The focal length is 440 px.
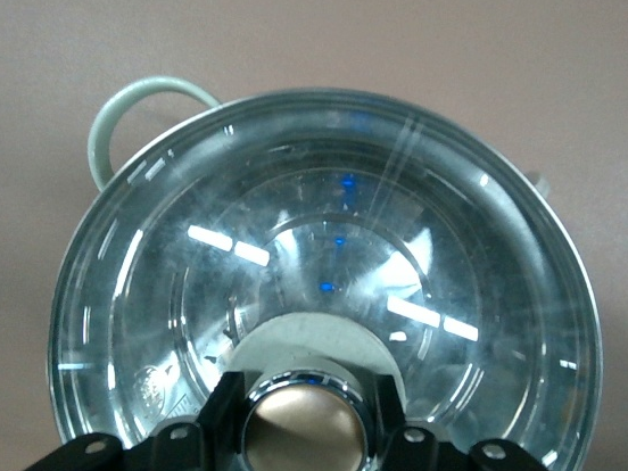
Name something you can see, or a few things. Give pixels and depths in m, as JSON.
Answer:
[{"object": "copper-coloured knob", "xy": [303, 446], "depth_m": 0.132}]

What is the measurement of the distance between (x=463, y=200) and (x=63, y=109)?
0.29 meters

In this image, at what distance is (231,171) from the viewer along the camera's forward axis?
22.2cm

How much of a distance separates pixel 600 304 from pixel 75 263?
337 millimetres

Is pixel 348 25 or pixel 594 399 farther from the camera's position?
pixel 348 25

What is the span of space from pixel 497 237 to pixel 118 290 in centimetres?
18.9

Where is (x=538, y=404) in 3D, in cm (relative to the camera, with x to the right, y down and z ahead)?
(11.2, 8.4, 21.1)

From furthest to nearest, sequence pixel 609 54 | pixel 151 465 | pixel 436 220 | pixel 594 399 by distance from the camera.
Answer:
pixel 609 54
pixel 436 220
pixel 594 399
pixel 151 465

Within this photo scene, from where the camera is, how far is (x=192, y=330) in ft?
0.88

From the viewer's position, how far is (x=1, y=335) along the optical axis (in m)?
0.35

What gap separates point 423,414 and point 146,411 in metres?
0.15

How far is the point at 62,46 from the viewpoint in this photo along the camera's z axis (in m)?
0.33

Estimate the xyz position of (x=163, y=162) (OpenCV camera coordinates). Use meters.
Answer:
(-0.065, -0.032, 0.196)

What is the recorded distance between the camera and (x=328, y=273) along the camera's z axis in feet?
0.87

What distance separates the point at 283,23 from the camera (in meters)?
0.32

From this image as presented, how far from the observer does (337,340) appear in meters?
0.16

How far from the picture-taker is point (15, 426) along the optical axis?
1.171ft

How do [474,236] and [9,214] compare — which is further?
[9,214]
